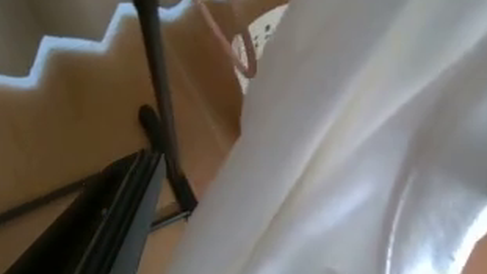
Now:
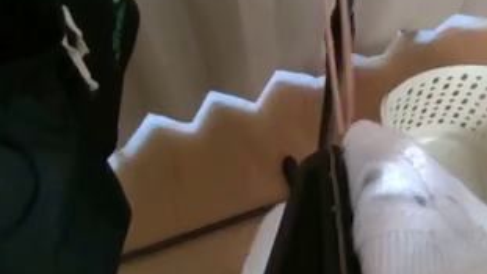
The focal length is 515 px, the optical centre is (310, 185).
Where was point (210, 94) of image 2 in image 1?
[45, 40]
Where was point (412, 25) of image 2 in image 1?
out of view
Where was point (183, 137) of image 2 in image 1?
[20, 93]
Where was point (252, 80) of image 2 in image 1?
[93, 22]
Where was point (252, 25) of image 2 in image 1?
out of view
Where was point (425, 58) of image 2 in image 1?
out of view
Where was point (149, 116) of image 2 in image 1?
out of view
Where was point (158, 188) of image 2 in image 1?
out of view
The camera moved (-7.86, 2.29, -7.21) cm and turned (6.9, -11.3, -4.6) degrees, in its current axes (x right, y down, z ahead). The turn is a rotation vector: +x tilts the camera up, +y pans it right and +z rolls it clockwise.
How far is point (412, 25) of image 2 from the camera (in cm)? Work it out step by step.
In image 1: out of view, so can't triangulate
Depth by eye ≈ 147.1 cm
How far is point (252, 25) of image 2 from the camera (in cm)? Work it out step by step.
In image 1: out of view, so can't triangulate
Depth by eye ≈ 119.7 cm
